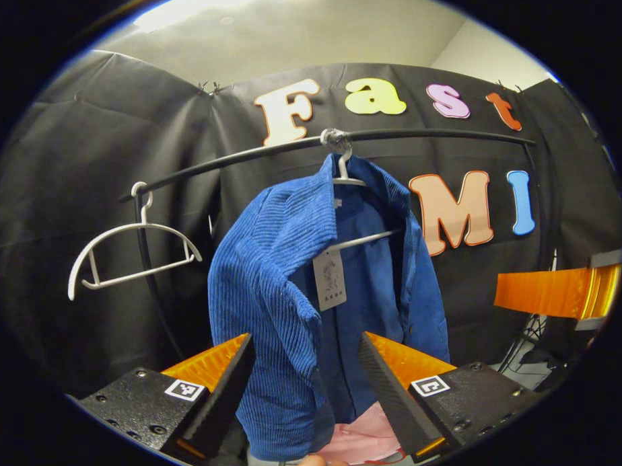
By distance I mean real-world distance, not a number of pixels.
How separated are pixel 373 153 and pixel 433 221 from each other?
1.035ft

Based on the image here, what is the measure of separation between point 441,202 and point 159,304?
32.02 inches

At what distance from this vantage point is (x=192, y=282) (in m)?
0.588

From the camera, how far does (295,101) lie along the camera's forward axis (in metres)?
0.677

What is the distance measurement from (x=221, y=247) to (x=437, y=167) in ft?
2.326

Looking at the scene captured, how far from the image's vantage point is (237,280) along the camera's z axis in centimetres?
17.0

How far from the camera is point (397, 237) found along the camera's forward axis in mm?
311

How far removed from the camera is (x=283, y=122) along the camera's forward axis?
27.32 inches

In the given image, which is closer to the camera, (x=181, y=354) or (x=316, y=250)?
(x=316, y=250)

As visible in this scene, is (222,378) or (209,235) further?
(209,235)

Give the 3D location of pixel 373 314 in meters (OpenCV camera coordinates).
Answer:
(0.101, 0.146, 0.310)

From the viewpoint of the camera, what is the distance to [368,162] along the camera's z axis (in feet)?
0.914

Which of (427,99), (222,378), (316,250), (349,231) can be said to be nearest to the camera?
(222,378)

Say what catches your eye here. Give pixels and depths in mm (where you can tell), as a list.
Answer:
- pale paper tag (330, 279): 271 mm
- curved black rail (425, 133): 271 mm
- white wire hanger (355, 181)

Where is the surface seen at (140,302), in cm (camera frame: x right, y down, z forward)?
(-43.0, 19.8, 38.9)

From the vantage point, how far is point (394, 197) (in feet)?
0.849

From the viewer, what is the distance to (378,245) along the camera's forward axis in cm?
30.4

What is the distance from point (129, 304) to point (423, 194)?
2.983 feet
